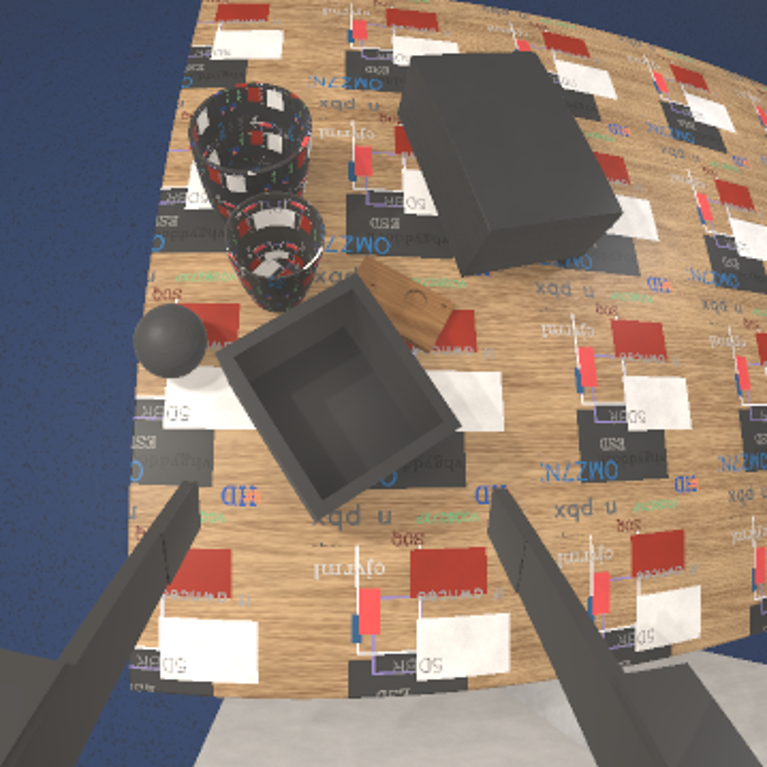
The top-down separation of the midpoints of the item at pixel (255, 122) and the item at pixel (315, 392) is 212 mm.
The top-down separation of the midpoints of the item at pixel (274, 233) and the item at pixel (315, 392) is 117 mm.
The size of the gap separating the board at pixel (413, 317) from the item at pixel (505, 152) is 29 mm.
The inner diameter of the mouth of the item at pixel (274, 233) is 67 mm.
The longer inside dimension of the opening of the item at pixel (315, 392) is 107 mm.
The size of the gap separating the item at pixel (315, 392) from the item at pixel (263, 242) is 18 mm.
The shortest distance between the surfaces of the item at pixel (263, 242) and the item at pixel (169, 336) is 40 mm.
